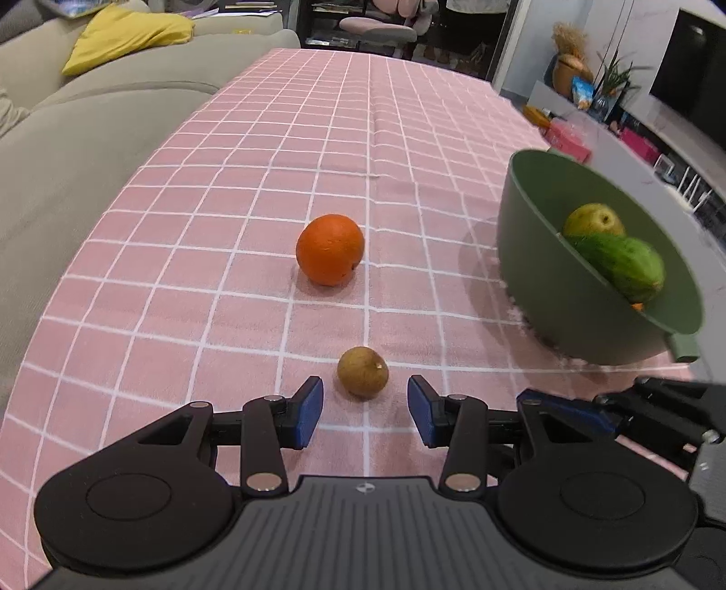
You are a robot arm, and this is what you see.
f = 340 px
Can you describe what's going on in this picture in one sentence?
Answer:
A black gripper with blue-tipped fingers is positioned around a small brown round fruit on a pink tiled surface, with an orange fruit farther back and a green container of produce to the right.
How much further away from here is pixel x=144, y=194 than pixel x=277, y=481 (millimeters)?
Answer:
188
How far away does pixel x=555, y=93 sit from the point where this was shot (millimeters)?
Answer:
1849
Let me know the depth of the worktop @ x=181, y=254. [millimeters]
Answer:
212
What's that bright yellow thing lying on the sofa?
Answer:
It looks like a yellow cushion.
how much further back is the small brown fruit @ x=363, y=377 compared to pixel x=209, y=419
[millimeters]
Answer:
73
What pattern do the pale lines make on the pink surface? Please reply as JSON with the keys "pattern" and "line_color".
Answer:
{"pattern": "grid", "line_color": "white"}
